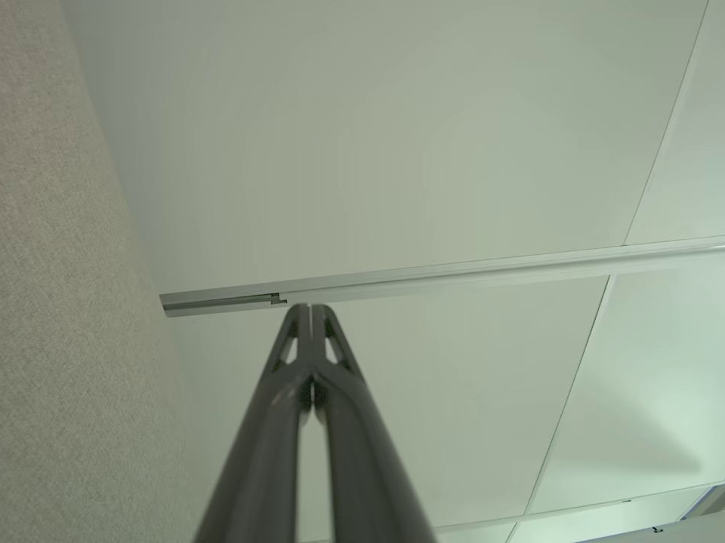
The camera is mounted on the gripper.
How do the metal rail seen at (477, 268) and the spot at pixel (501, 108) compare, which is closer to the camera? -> The spot at pixel (501, 108).
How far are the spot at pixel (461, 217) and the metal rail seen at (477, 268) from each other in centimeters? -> Approximately 8.1 centimeters.
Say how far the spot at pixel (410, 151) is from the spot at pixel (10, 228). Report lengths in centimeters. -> Approximately 36.7 centimeters.
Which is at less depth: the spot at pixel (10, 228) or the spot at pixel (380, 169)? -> The spot at pixel (10, 228).
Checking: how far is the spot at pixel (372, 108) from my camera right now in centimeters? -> Approximately 41.7 centimeters.
